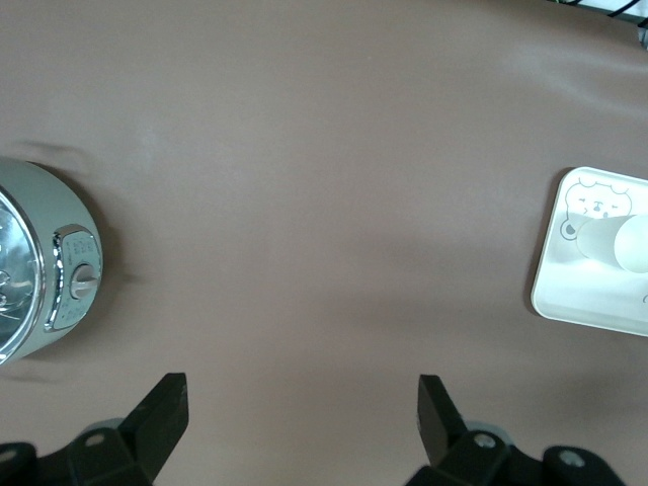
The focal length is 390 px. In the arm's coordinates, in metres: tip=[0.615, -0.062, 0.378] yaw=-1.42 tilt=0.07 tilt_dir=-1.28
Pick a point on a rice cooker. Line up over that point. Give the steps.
Rice cooker: at (51, 245)
Spot straight below the gripper: (301, 270)
Gap right in the image ≈ -0.261 m
Gap up in the image ≈ 0.050 m
Image right, in the arm's axes = (cos(yaw), sin(yaw)) = (cos(-1.42), sin(-1.42)) = (0.150, -0.989)
Image up, in the arm's axes = (-sin(yaw), cos(yaw)) = (0.989, 0.150)
Move = gap right * image right + gap up * image up = -0.261 * (0.150, -0.989) + 0.050 * (0.989, 0.150) = (0.010, 0.266) m
New position = tip + move = (0.615, -0.062) + (0.010, 0.266) = (0.625, 0.204) m
Distance to move = sqrt(0.010^2 + 0.266^2) = 0.266 m
Lined up before the move (within 0.02 m)? 0.266 >= 0.02, so no
